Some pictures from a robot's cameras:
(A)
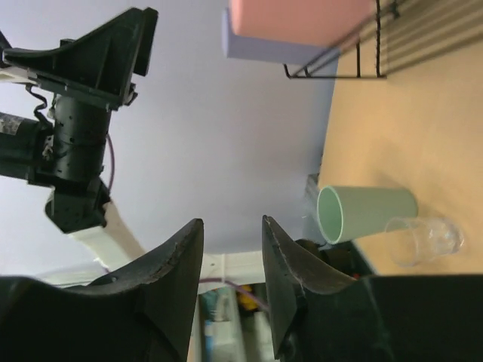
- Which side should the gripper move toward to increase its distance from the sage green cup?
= left
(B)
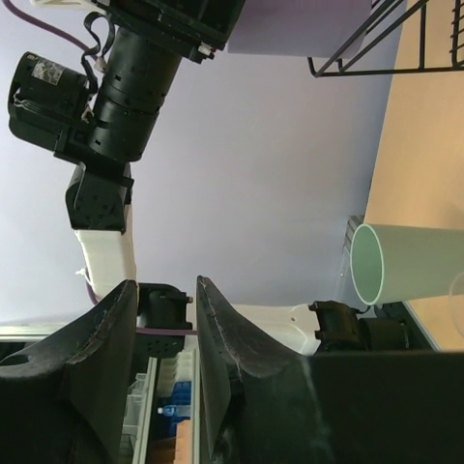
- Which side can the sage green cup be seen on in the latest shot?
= right
